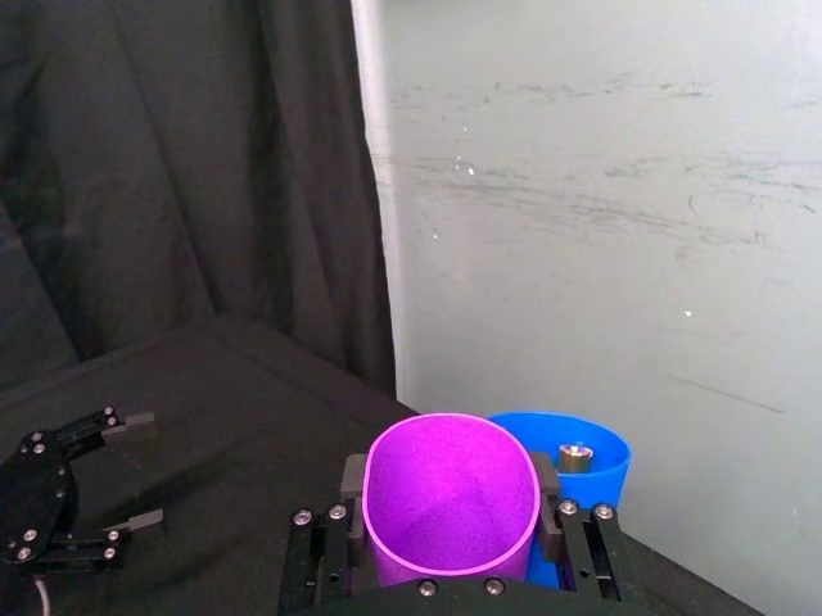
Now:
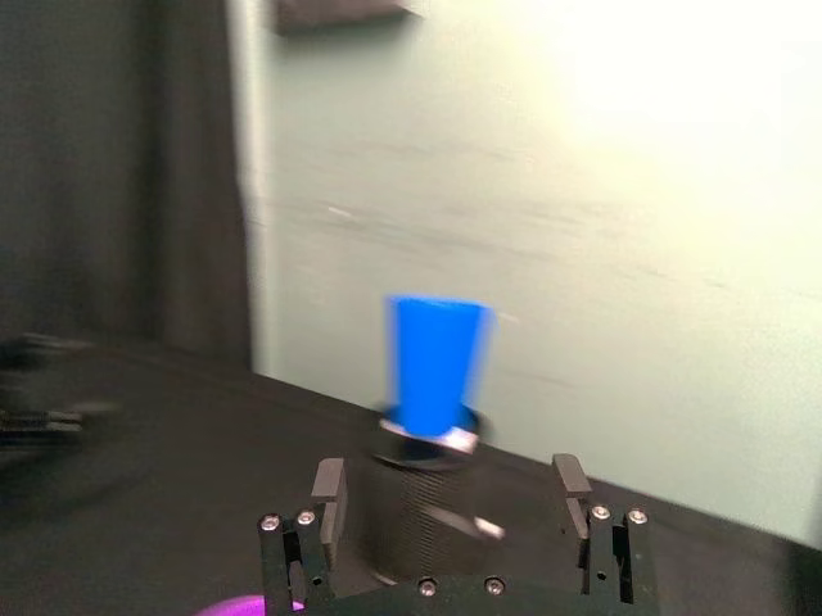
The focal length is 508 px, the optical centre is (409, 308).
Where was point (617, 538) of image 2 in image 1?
on the gripper
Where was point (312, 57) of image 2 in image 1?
out of view
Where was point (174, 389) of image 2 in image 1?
[285, 406]
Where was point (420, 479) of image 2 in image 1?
out of view
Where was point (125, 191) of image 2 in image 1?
[242, 169]
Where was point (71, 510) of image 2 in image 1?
[159, 588]
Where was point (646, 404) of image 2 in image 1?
out of view
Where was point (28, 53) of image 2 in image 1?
[129, 36]
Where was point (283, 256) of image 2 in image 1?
[413, 221]
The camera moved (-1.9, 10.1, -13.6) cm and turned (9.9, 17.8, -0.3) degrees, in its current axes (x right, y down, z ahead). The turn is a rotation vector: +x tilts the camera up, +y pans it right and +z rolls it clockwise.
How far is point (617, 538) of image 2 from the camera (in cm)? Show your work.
Match in image 1: it moves with the camera, so can't triangulate
Depth: about 13.3 cm
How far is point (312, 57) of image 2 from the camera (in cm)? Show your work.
Match in image 1: out of view, so can't triangulate
Depth: about 84.2 cm
